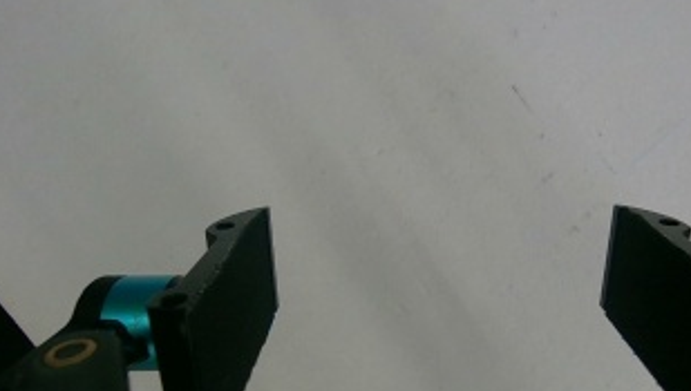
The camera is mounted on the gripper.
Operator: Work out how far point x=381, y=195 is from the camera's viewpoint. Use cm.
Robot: Approximately 22.4 cm
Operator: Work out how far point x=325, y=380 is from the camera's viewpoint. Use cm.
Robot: Approximately 21.7 cm
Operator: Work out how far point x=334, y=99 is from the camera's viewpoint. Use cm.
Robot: Approximately 22.7 cm
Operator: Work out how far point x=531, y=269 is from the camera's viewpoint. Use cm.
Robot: Approximately 22.1 cm
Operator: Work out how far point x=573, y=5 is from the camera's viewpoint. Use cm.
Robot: Approximately 23.2 cm
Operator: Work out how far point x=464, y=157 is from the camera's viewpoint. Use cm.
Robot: Approximately 22.6 cm
